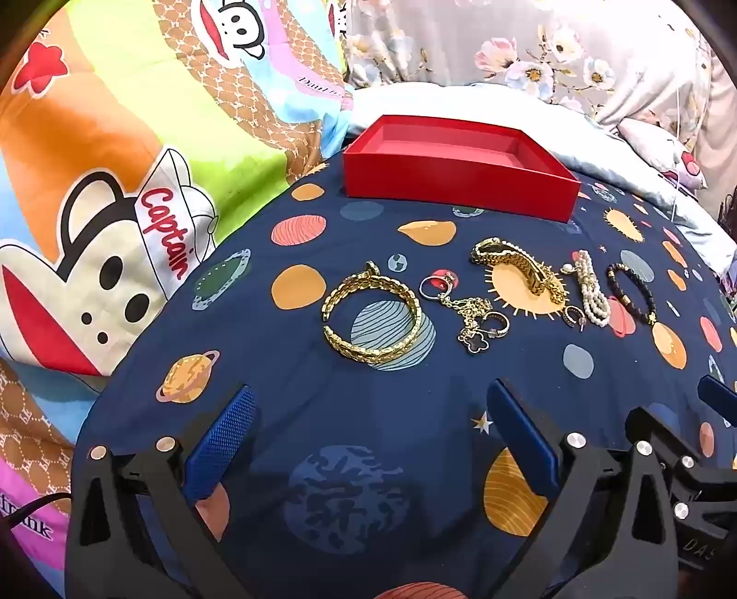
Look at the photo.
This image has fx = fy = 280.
Operator: What's the camera's distance to pixel (x=534, y=296), in inches? Reply in plain English.
Robot: Looking through the camera, pixel (x=534, y=296) is about 6.8 in away.
Operator: Calculate the distance from pixel (x=447, y=226) to pixel (x=534, y=296). [inches] Reply in plain English.
Robot: Straight-line distance, pixel (x=447, y=226) to pixel (x=534, y=296): 3.4 in.
Operator: Next, the distance between pixel (x=187, y=486) and pixel (x=431, y=75). [inches] Reply in plain English.
Robot: The direct distance between pixel (x=187, y=486) and pixel (x=431, y=75) works out to 53.1 in.
Operator: From the camera, how far is pixel (x=187, y=486), in inches? Reply in plain English.
Robot: Measured from the camera, pixel (x=187, y=486) is 2.0 in away.
Operator: the depth at pixel (x=350, y=266), in inches? Reply in plain English.
Robot: Relative to the camera, pixel (x=350, y=266) sits at a depth of 7.8 in.
